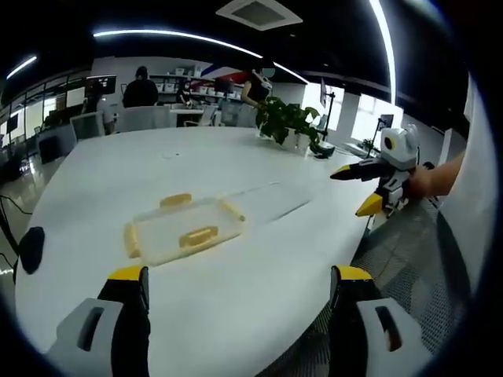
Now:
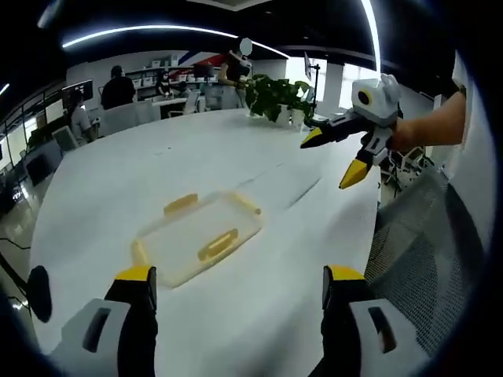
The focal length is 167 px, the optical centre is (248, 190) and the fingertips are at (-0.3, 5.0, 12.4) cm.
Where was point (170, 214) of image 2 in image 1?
[165, 207]
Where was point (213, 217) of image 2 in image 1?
[201, 217]
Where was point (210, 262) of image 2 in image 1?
[189, 251]
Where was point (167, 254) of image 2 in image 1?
[155, 238]
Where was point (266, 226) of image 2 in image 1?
[247, 232]
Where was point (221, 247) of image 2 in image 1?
[200, 239]
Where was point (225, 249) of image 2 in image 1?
[205, 242]
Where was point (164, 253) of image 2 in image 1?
[153, 237]
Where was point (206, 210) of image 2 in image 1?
[196, 210]
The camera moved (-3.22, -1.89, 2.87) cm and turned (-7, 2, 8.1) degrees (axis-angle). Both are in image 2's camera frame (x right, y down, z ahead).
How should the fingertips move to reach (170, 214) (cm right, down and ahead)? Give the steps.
Match in image 1: (165, 207)
Lens distortion: small
Without the rotation = (165, 207) rotated by (7, -2, -8.1) degrees = (160, 199)
Disparity in y = 199 − 214 = -15 px
Pixels from centre = 199 − 190 = 9 px
Depth = (focal length × move down − pixels from centre × move ahead) ÷ disparity = (167 × (-1.89) − 9 × 2.87) ÷ (-15) = (-315.63 − 25.83) ÷ (-15) = -341.46 ÷ (-15) = 22.8 cm
Right of the camera ≈ -11.5 cm
Down from the camera ≈ 3.5 cm
Offset = (right, down, depth) − fingertips = (-11.5, 3.5, 22.8) − (-0.3, 5.0, 12.4) = (-11.2, -1.5, 10.4) cm
Between the fingers? no
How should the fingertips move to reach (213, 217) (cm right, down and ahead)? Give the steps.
Match in image 1: (201, 217)
Lens distortion: small
Without the rotation = (201, 217) rotated by (7, -2, -8.1) degrees = (198, 203)
Disparity in x = 198 − 213 = -15 px
Pixels from centre = 198 − 248 = -50 px
Depth = (focal length × move right − pixels from centre × move ahead) ÷ disparity = (167 × (-3.22) − (-50) × 2.87) ÷ (-15) = (-537.74 − (-143.5)) ÷ (-15) = -394.24 ÷ (-15) = 26.3 cm
Right of the camera ≈ -5.6 cm
Down from the camera ≈ 4.4 cm
Offset = (right, down, depth) − fingertips = (-5.6, 4.4, 26.3) − (-0.3, 5.0, 12.4) = (-5.3, -0.6, 13.9) cm
Between the fingers? no
